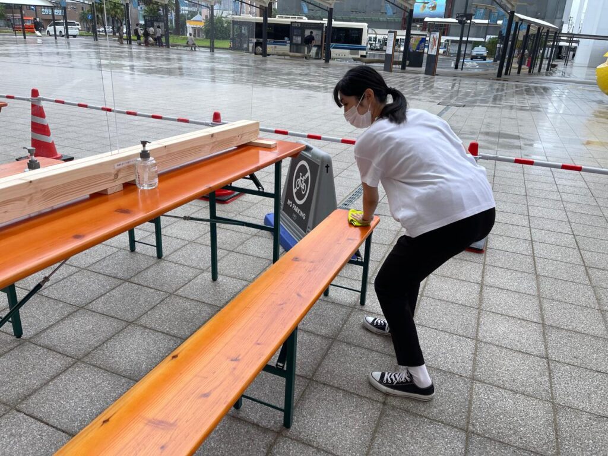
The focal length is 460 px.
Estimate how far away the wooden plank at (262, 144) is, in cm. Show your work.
Edge pixels: (249, 141), (276, 145)
Physical size ~ 22.1 cm
Apparent size = sqrt((276 - 249)**2 + (145 - 141)**2) = 27 px
Distance from the camera = focal length * physical size / apparent size = 460 * 22.1 / 27 = 376.5 cm
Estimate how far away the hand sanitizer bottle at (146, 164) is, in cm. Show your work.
Edge pixels: (146, 140), (147, 189)
Physical size ~ 27.1 cm
Apparent size = sqrt((147 - 146)**2 + (189 - 140)**2) = 49 px
Distance from the camera = focal length * physical size / apparent size = 460 * 27.1 / 49 = 254.4 cm
